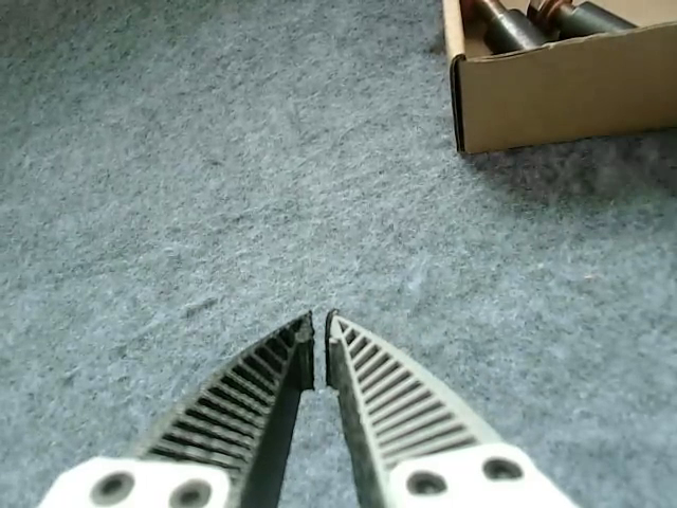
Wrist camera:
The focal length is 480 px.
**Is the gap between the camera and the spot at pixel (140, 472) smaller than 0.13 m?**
yes

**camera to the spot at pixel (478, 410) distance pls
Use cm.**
around 15.5 cm

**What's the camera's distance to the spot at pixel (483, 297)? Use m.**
around 0.169 m

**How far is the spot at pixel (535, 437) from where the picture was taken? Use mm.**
around 147 mm

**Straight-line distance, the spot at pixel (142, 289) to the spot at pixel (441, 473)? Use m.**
around 0.173 m

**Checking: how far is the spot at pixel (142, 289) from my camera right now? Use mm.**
around 213 mm

